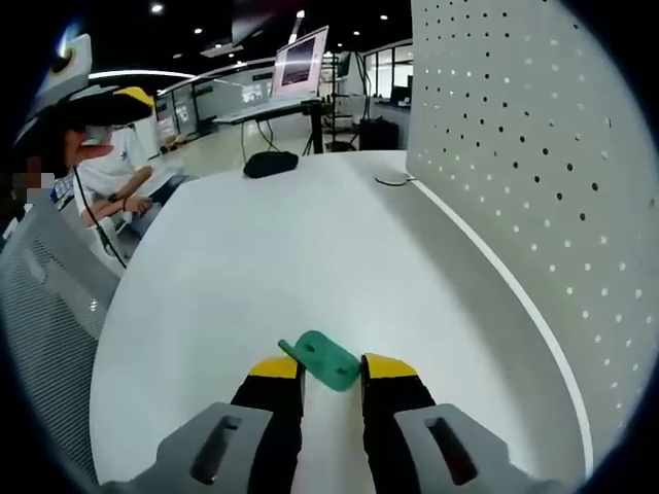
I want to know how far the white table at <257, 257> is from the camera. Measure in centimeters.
About 19.8 centimeters.
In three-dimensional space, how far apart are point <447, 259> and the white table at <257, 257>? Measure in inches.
About 7.1 inches.
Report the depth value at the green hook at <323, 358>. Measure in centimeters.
About 11.4 centimeters.
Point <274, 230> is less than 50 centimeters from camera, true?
Yes.
